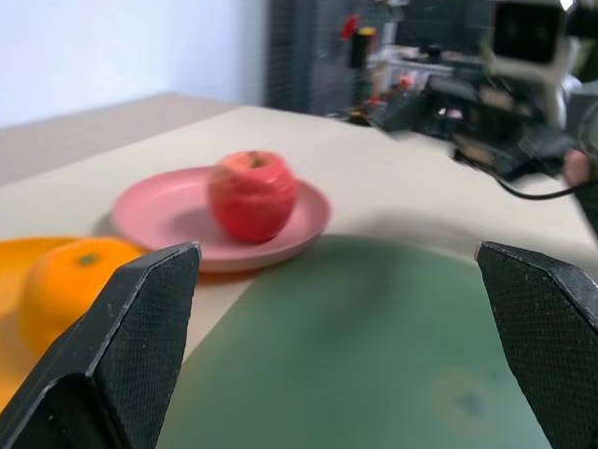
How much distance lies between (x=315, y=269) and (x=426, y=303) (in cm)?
8.8

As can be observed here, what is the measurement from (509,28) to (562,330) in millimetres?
229

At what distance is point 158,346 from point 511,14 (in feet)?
0.86

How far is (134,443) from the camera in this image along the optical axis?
6.5 centimetres

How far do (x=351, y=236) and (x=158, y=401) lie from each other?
1.016ft

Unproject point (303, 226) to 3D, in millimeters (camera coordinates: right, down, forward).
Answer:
(4, 1, 365)

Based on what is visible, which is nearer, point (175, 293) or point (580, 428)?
point (580, 428)

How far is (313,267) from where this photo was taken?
32.1 centimetres

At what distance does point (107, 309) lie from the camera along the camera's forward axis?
2.65 inches

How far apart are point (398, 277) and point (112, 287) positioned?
271 millimetres

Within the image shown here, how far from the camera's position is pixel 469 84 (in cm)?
26.1

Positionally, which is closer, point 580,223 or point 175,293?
point 175,293

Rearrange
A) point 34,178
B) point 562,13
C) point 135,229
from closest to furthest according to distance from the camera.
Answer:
point 562,13 → point 135,229 → point 34,178

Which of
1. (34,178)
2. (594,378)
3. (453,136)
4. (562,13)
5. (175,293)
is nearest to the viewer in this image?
(594,378)

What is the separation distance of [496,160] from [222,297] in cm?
19.7

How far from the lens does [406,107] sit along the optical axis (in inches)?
9.81

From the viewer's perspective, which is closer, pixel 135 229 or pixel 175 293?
pixel 175 293

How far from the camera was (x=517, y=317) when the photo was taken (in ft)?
0.27

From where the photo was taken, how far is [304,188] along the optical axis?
16.06 inches

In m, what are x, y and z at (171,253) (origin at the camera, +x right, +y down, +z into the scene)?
(-0.029, 0.006, 0.090)

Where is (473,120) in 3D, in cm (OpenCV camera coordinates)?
(11.8, -7.0, 26.4)

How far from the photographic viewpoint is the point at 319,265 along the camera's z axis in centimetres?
32.5

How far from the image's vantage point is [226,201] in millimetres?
320
